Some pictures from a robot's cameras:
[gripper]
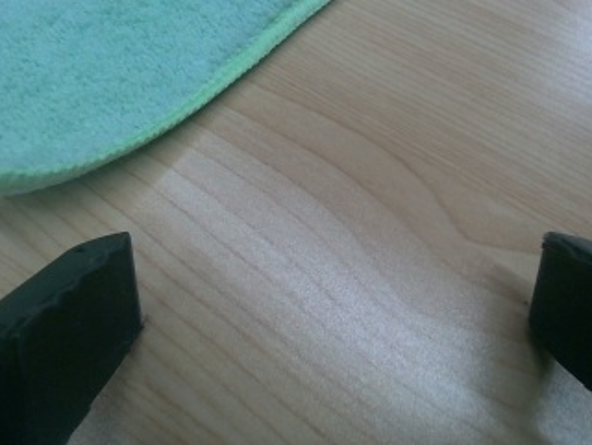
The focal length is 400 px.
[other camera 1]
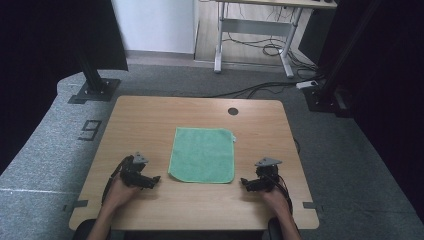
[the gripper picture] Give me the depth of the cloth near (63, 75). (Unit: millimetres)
In camera coordinates, the cloth near (63, 75) has a depth of 130 mm.
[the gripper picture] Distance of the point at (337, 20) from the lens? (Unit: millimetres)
The depth of the point at (337, 20) is 142 mm.
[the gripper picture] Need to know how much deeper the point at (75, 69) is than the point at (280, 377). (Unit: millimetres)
The camera's distance to the point at (75, 69) is greater than its distance to the point at (280, 377) by 40 mm.
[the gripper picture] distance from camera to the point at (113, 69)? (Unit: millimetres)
From where the picture was taken, the point at (113, 69) is about 132 mm away.
